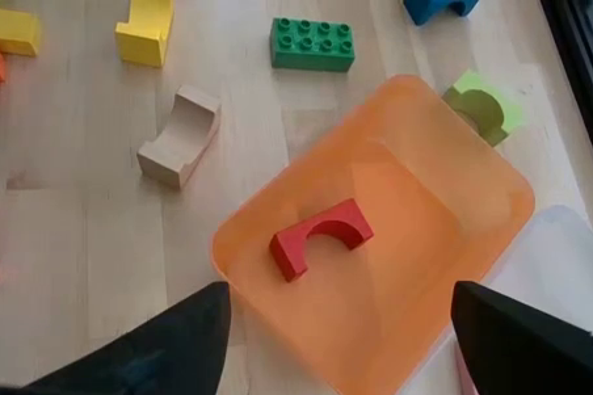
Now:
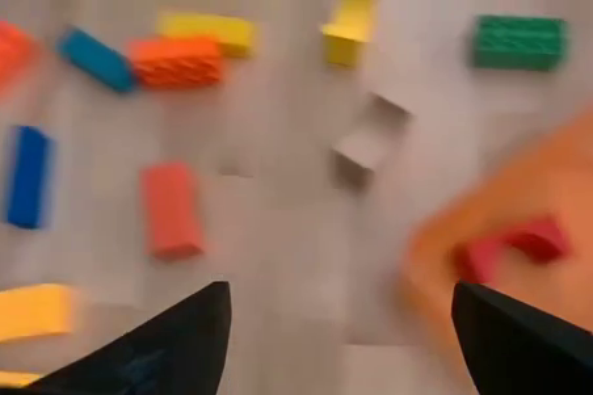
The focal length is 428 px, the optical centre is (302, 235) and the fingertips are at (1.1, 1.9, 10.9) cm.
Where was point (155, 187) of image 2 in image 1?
out of view
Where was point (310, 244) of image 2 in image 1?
[123, 258]
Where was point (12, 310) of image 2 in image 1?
out of view
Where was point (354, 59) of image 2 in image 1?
[159, 59]
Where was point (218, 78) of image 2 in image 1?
out of view
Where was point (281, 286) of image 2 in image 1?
[94, 307]
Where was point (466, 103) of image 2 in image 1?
[270, 101]
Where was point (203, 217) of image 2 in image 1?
out of view
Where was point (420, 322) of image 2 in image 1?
[243, 322]
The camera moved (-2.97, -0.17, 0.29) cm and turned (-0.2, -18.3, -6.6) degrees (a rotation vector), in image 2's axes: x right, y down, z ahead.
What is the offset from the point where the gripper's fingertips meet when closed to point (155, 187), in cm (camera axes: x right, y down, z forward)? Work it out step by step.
In image 1: out of view, so can't triangulate
Depth by eye ≈ 28.1 cm
Right of the camera = (x − centre x) × depth ÷ focal length = (155 − 302) × 28.1 ÷ 428 = -9.7 cm
Down from the camera = (y − centre y) × depth ÷ focal length = (187 − 235) × 28.1 ÷ 428 = -3.2 cm
From the fingertips = (right, down, depth) − fingertips = (-9.7, -3.2, 28.1) − (1.1, 1.9, 10.9) = (-10.8, -5.1, 17.2) cm
Between the fingers? no
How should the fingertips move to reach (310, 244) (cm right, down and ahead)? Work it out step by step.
In image 1: (123, 258)
Lens distortion: small
With the camera's turn undone = (123, 258) rotated by (0.2, 18.3, 6.6) degrees = (268, 243)
Disparity in x = 268 − 310 = -42 px
Pixels from centre = 268 − 302 = -34 px
Depth = (focal length × move right − pixels from centre × move ahead) ÷ disparity = (428 × (-2.97) − (-34) × 0.29) ÷ (-42) = (-1271.16 − (-9.86)) ÷ (-42) = -1261.3 ÷ (-42) = 30.0 cm
Right of the camera = (x − centre x) × depth ÷ focal length = (310 − 302) × 30.0 ÷ 428 = 0.6 cm
Down from the camera = (y − centre y) × depth ÷ focal length = (244 − 235) × 30.0 ÷ 428 = 0.6 cm
From the fingertips = (right, down, depth) − fingertips = (0.6, 0.6, 30.0) − (1.1, 1.9, 10.9) = (-0.5, -1.3, 19.1) cm
Between the fingers? no
